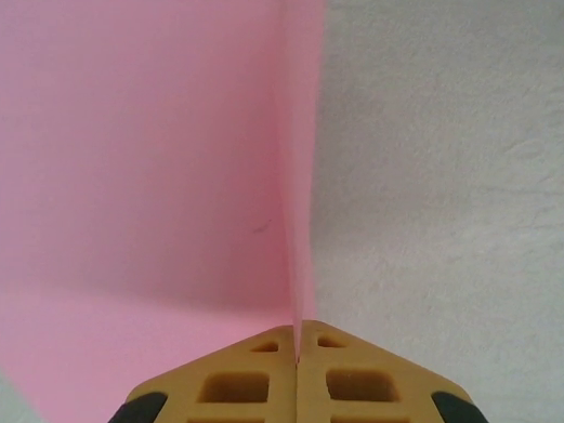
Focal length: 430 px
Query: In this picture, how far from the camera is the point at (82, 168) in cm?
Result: Relative to the camera, the point at (82, 168) sits at a depth of 12.9 centimetres.
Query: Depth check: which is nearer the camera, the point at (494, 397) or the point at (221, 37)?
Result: Of the point at (494, 397) and the point at (221, 37), the camera is closer to the point at (221, 37).
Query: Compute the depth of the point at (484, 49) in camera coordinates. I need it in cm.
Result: Looking through the camera, the point at (484, 49) is about 13.9 centimetres away.
